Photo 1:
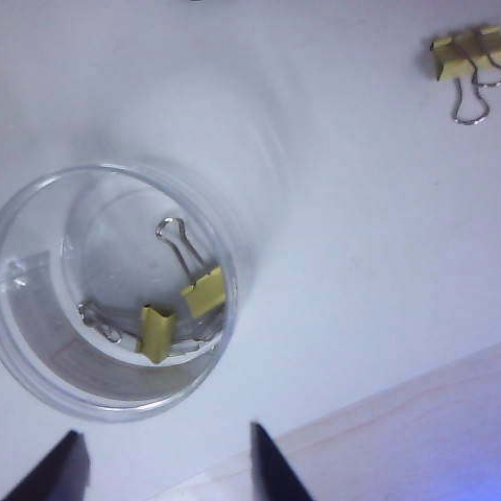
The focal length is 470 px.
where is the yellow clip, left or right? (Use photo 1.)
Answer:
left
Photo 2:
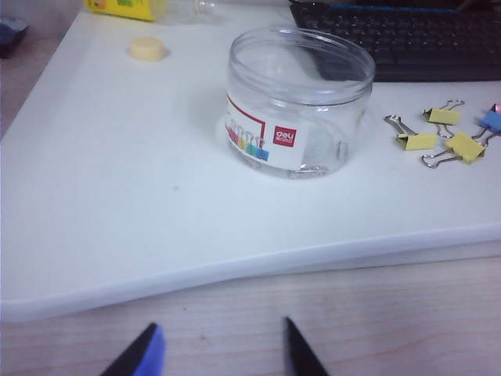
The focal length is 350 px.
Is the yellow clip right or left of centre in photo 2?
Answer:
right
